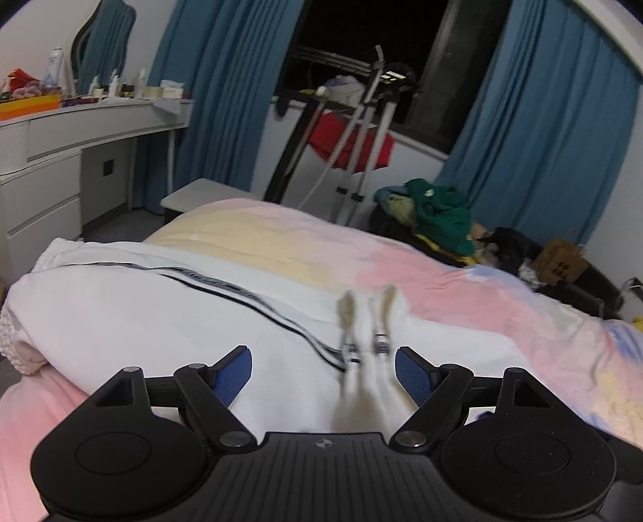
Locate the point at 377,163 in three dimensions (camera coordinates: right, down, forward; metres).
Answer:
(0.242, -0.550, 1.336)

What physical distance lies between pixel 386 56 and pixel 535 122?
40.64 inches

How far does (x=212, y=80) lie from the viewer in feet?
4.55

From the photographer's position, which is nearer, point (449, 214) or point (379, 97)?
point (379, 97)

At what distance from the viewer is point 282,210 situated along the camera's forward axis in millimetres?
549

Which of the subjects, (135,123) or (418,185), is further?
(418,185)

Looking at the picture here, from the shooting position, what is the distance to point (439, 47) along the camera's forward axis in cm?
134.4

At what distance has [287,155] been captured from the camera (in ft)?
3.07

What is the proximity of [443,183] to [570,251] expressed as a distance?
97.1 centimetres

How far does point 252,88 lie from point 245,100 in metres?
0.08

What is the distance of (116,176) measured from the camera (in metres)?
1.48

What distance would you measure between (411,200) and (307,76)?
123.1 centimetres

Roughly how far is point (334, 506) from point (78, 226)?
1.32 meters

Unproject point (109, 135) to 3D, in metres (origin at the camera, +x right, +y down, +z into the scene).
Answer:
(-0.877, -0.584, 0.873)

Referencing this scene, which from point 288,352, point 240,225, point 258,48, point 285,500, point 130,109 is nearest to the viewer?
point 285,500

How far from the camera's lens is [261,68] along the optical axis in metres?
1.38

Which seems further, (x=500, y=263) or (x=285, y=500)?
(x=500, y=263)

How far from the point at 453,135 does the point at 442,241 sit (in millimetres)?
862

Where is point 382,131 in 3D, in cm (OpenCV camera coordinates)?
(21.9, -57.8, 105.8)

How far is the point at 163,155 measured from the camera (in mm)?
1583

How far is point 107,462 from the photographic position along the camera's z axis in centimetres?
4.3

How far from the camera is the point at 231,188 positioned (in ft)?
4.41

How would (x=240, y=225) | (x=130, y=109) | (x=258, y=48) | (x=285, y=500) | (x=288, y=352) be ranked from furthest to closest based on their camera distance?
(x=258, y=48), (x=130, y=109), (x=240, y=225), (x=288, y=352), (x=285, y=500)
